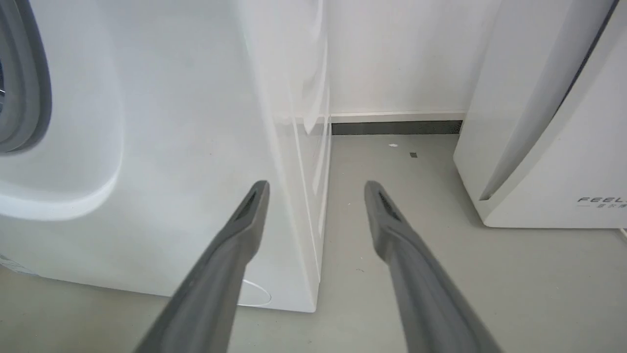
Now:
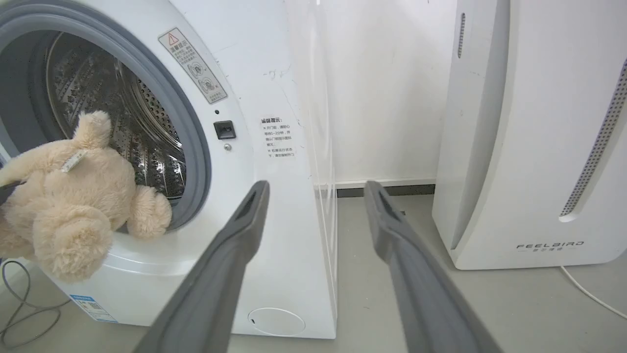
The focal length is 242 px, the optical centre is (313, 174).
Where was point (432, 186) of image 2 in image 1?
[457, 123]
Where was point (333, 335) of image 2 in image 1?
[312, 309]
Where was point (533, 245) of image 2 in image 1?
[602, 199]
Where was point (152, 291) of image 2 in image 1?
[48, 244]
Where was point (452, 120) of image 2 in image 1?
[521, 1]
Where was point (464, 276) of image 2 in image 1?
[494, 234]
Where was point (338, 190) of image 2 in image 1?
[333, 125]
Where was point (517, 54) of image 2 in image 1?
out of view
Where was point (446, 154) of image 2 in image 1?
[497, 63]
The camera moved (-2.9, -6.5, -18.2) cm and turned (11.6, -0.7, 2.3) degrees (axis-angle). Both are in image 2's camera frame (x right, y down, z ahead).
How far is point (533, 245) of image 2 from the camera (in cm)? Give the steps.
Match in image 1: (602, 199)
Lens distortion: too large to triangulate
Estimated depth ≈ 52.6 cm
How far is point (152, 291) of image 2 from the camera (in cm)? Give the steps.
Match in image 1: (48, 244)
Lens distortion: too large to triangulate
Estimated depth ≈ 46.4 cm
